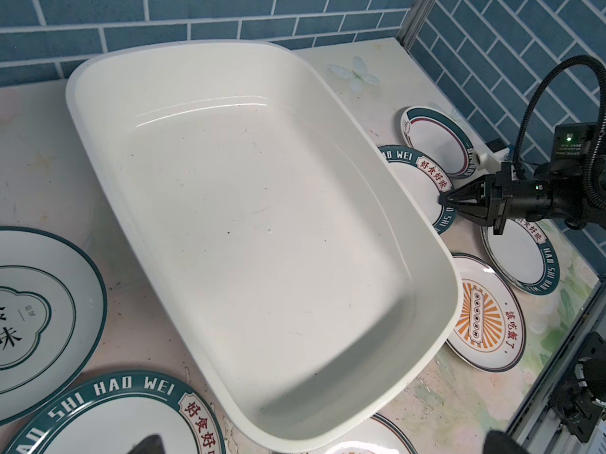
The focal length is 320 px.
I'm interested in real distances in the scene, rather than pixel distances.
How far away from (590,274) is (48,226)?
92.1cm

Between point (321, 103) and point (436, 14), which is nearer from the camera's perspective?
point (321, 103)

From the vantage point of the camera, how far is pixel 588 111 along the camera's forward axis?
2.080ft

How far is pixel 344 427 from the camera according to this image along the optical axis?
278 millimetres

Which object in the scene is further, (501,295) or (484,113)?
(484,113)

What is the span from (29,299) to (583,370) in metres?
0.74

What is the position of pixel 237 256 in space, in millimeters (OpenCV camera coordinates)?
(-80, 36, 406)

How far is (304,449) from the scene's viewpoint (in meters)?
0.26

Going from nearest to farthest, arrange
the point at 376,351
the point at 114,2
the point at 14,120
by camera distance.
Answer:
the point at 376,351, the point at 14,120, the point at 114,2

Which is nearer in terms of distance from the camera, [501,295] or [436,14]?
[501,295]

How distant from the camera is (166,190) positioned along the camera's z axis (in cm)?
41.8

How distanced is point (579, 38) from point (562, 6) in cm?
6.5

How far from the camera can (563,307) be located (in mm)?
562

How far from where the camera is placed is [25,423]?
0.942ft

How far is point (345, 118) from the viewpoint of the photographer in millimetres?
476

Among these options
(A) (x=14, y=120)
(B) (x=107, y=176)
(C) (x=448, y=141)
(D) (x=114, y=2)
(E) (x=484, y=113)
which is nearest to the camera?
(B) (x=107, y=176)

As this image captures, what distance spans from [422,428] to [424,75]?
72.4 centimetres

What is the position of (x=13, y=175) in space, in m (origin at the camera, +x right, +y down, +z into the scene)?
(-0.325, -0.052, 0.396)

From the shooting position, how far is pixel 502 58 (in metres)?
0.73

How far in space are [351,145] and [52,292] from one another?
390 mm

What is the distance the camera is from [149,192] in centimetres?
41.1

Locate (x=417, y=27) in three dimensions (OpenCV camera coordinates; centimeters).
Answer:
(29.3, -46.6, 85.1)

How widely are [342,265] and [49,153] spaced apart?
1.264 ft
